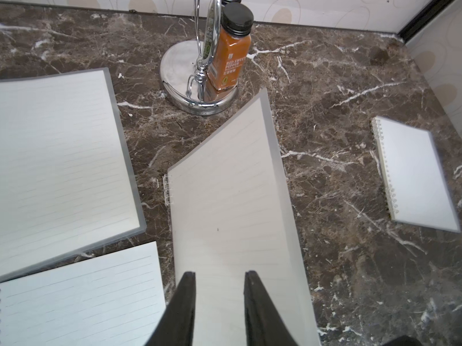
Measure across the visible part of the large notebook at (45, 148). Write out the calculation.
True size ≈ 25.9 cm
Edges: (38, 77), (57, 260)
Apparent size = √((57 - 38)² + (260 - 77)²) = 184 px
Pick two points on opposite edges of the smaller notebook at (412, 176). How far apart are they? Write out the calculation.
True size ≈ 21.0 cm
Edges: (395, 121), (427, 226)
Apparent size = √((427 - 395)² + (226 - 121)²) = 110 px
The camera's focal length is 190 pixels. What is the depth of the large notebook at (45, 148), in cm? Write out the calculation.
Depth = focal length · true size / apparent size = 190 · 25.9 / 184 = 26.7 cm
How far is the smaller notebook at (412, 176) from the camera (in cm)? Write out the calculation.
Depth = focal length · true size / apparent size = 190 · 21.0 / 110 = 36.3 cm
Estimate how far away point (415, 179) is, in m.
0.39
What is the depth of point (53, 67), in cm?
31.5
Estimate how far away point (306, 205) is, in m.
0.33
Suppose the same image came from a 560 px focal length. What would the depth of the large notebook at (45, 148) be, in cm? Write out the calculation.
Depth = focal length · true size / apparent size = 560 · 25.9 / 184 = 78.8 cm
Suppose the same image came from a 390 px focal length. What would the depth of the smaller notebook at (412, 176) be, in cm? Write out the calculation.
Depth = focal length · true size / apparent size = 390 · 21.0 / 110 = 74.5 cm
